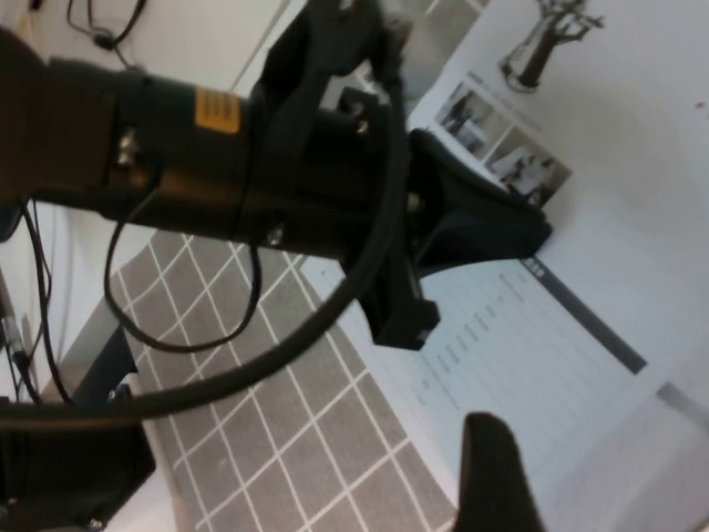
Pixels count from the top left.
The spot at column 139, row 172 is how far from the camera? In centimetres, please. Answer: 24.2
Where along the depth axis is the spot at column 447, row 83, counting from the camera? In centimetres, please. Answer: 39.7
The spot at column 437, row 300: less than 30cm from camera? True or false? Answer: false
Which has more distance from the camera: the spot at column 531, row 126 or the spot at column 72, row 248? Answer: spot at column 72, row 248
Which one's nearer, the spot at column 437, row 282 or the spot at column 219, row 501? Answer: spot at column 437, row 282
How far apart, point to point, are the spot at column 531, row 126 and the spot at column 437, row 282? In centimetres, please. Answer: 9.7
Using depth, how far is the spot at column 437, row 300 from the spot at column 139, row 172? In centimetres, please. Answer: 19.0
